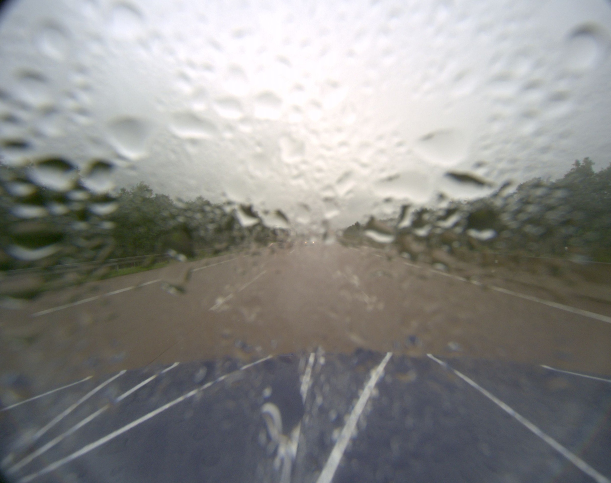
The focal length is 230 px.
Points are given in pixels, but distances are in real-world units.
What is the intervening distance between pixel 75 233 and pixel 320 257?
29086mm

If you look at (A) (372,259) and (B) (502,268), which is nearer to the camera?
(B) (502,268)

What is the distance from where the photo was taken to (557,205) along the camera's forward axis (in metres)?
48.8

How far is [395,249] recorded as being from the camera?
54.3 ft

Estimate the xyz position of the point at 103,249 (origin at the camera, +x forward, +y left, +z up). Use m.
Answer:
(27.73, 23.87, -0.98)

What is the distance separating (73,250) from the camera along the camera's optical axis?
26.8m

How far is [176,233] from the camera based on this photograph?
130 feet

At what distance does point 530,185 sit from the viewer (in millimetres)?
53778

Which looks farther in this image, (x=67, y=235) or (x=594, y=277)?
(x=67, y=235)

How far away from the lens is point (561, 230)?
48493 mm

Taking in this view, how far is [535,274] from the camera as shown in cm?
598

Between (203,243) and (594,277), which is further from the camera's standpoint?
(203,243)

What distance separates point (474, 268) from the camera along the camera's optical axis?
8269 millimetres

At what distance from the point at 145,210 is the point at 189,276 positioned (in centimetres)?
3119

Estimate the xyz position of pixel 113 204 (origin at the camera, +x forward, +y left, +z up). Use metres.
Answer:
(33.34, 27.42, 5.21)

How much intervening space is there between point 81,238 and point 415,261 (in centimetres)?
3374

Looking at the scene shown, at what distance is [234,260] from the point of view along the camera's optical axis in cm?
1766

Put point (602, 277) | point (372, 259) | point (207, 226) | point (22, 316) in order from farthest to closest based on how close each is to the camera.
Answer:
1. point (207, 226)
2. point (372, 259)
3. point (22, 316)
4. point (602, 277)

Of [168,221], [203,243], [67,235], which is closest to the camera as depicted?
[67,235]

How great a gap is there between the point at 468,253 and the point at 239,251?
1027 inches

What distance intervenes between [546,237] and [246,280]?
6994 centimetres

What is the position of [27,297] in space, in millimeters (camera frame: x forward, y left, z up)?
(7450, 8716, -1750)

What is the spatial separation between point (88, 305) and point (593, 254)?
42.0 feet
